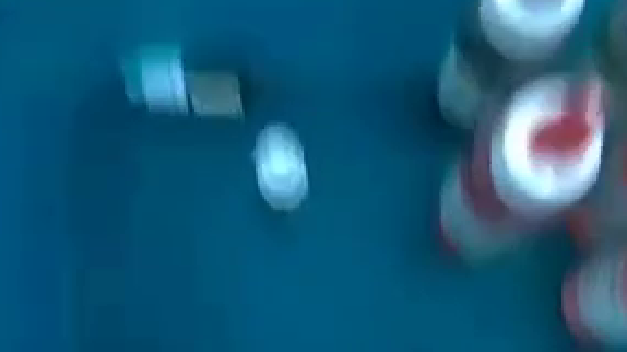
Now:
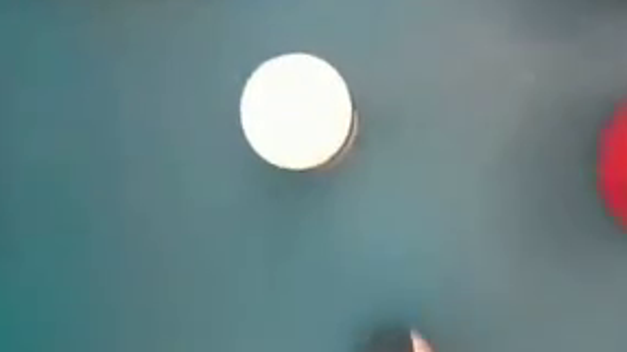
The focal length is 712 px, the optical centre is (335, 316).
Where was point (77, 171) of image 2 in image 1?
[166, 216]
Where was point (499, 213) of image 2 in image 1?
[384, 243]
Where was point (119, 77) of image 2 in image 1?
[192, 171]
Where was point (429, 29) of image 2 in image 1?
[348, 154]
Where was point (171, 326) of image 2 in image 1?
[208, 300]
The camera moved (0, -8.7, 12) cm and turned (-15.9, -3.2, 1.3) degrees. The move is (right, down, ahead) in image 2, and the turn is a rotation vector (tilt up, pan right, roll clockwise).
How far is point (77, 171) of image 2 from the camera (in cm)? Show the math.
Match in image 1: (166, 216)
Lens distortion: small
With the camera's turn undone = (166, 216) rotated by (15.9, 3.2, -1.3) degrees = (191, 7)
Shift in y = 7 - 171 = -164 px
Pixels from centre = 7 - 316 = -309 px
Depth = (focal length * move down - pixels from centre * move ahead) / shift = (712 * (-8.7) - (-309) * 12) / (-164) = (-6194.4 - (-3708)) / (-164) = -2486.4 / (-164) = 15.2 cm
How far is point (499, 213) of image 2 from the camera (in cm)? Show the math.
Match in image 1: (384, 243)
Lens distortion: small
With the camera's turn undone = (384, 243) rotated by (15.9, 3.2, -1.3) degrees = (425, 29)
Shift in y = 29 - 213 = -184 px
Pixels from centre = 29 - 316 = -287 px
Depth = (focal length * move down - pixels from centre * move ahead) / shift = (712 * (-8.7) - (-287) * 12) / (-184) = (-6194.4 - (-3444)) / (-184) = -2750.4 / (-184) = 14.9 cm
